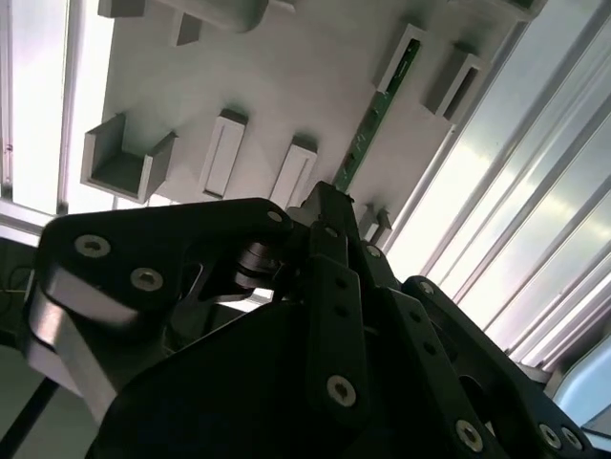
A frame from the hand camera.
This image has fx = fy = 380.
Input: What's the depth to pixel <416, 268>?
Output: 304 millimetres
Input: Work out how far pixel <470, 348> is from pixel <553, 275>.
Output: 253 millimetres
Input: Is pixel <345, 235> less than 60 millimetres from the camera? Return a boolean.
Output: False
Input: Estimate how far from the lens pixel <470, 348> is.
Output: 104 millimetres
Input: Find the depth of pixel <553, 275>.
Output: 303 millimetres
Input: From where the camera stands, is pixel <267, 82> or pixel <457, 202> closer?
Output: Pixel <267, 82>
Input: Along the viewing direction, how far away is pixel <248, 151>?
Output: 248 millimetres
